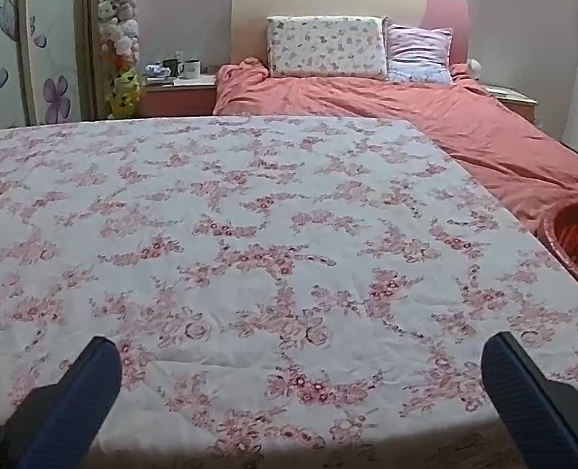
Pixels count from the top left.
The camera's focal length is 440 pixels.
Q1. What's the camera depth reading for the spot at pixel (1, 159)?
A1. About 0.507 m

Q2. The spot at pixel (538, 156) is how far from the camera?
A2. About 1.376 m

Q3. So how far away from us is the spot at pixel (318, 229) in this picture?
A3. About 0.391 m

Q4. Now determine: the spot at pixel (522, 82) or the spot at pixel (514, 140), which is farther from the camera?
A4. The spot at pixel (522, 82)

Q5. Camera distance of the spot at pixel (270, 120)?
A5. About 0.673 m

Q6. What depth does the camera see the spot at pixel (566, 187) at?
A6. About 1.132 m

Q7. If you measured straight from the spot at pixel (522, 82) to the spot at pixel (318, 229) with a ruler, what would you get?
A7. About 3.006 m

